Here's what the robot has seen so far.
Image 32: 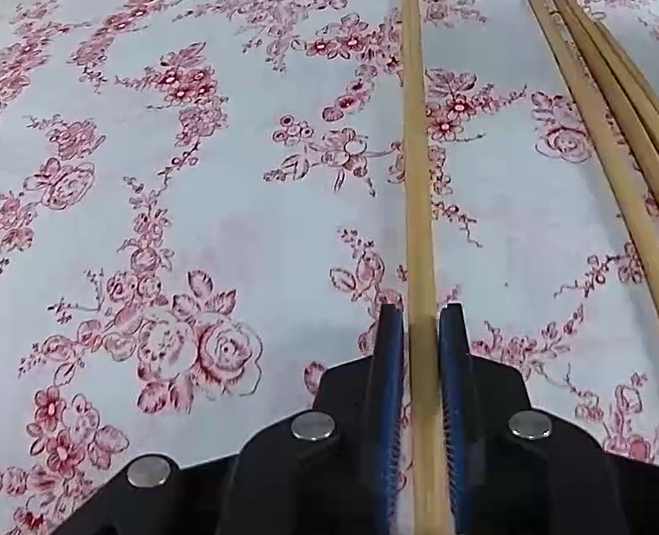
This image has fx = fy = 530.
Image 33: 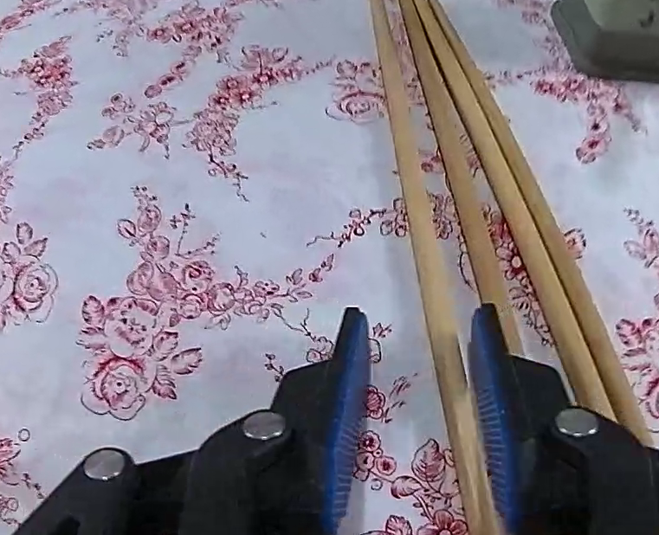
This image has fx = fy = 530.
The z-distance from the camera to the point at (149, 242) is 15.7 centimeters.
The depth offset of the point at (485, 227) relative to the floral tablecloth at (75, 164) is -2.4 centimeters.
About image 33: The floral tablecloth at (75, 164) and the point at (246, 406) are 10.7 centimeters apart.
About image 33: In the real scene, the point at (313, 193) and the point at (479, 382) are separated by 8.0 centimeters, point to point.
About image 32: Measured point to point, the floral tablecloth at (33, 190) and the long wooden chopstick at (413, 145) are 13.3 centimeters apart.
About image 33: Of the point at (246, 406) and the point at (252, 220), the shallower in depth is the point at (246, 406).
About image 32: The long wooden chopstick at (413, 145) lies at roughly 15.8 centimeters from the camera.
